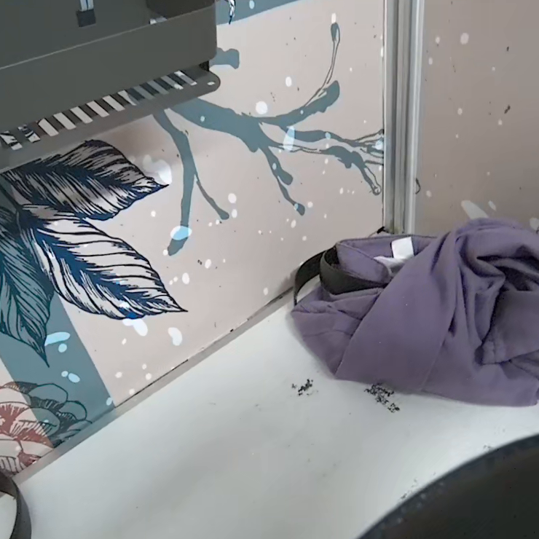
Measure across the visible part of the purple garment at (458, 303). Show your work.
Real span ≈ 20.6 cm
Opposite edges: (443, 395), (473, 220)
Apparent span = √((473 - 443)² + (395 - 220)²) = 178 px
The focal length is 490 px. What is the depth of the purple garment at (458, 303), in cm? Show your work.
Distance from the camera = focal length × real span / apparent span = 490 × 20.6 / 178 = 56.7 cm
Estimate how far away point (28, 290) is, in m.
0.538
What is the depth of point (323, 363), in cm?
63.3
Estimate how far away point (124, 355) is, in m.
0.645
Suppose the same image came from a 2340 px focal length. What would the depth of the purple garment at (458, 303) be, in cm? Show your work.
Distance from the camera = focal length × real span / apparent span = 2340 × 20.6 / 178 = 270.8 cm
